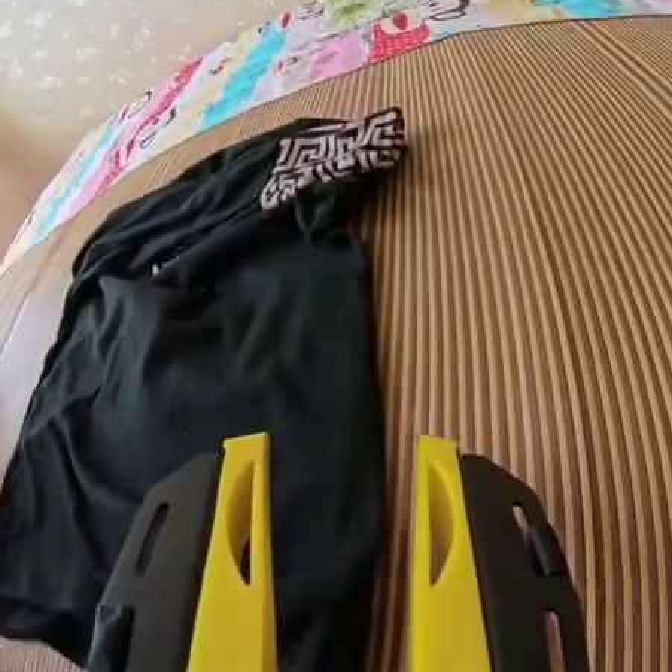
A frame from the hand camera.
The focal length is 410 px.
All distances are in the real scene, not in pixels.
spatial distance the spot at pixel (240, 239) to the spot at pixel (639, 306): 0.396m
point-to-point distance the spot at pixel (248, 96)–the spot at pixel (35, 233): 0.918m
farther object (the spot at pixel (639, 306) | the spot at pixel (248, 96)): the spot at pixel (248, 96)
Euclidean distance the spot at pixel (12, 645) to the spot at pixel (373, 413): 0.505m
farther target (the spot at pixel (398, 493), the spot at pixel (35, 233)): the spot at pixel (35, 233)
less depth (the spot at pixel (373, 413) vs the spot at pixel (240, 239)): the spot at pixel (373, 413)
